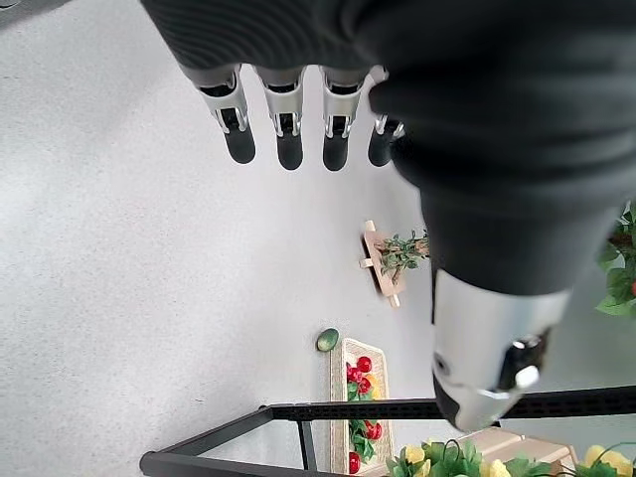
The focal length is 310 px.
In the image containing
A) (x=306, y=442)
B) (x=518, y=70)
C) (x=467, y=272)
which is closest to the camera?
(x=518, y=70)

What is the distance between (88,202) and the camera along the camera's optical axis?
591mm

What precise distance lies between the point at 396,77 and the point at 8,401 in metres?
0.651

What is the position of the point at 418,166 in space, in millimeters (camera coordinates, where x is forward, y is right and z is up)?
(61, 18, 18)

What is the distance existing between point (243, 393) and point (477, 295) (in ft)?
2.399

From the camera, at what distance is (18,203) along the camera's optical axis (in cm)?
51.2

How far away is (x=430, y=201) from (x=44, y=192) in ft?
2.321

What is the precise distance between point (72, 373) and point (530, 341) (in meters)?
0.651

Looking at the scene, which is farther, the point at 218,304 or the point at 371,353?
the point at 371,353

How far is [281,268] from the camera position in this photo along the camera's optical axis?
2.900 ft

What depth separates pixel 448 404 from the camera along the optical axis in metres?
0.093

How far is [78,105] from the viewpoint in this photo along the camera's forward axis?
0.620m

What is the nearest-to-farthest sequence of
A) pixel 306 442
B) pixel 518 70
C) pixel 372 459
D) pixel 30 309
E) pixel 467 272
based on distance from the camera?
pixel 518 70 < pixel 467 272 < pixel 30 309 < pixel 306 442 < pixel 372 459

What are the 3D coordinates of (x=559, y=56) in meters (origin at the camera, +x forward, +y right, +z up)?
(0.042, 0.032, 0.027)

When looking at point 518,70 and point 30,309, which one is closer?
point 518,70

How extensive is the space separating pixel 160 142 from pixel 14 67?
266 mm

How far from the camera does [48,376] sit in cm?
48.2

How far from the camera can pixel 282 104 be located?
6.01 inches

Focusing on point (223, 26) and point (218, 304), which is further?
point (218, 304)

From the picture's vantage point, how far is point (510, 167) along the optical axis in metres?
0.050

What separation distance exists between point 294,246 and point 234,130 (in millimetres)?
802

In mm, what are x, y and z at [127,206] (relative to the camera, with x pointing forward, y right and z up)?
(641, -404, 103)

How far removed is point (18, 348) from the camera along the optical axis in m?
0.464
